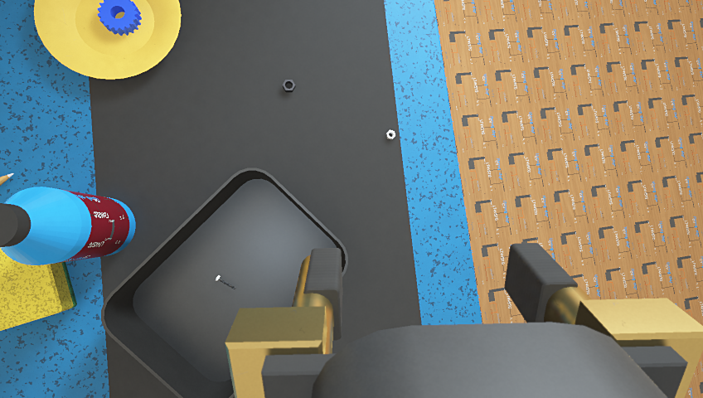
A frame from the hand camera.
The camera is separated from the spot at pixel (x=163, y=175) by 42 cm.
The nearer to the camera, of the bottle located at (x=62, y=225) and the gear located at (x=121, y=23), is the bottle.
Seen from the camera, the bin located at (x=186, y=293) lies at a depth of 41 cm.
The plate located at (x=98, y=45) and the gear located at (x=121, y=23) are 4 cm apart.
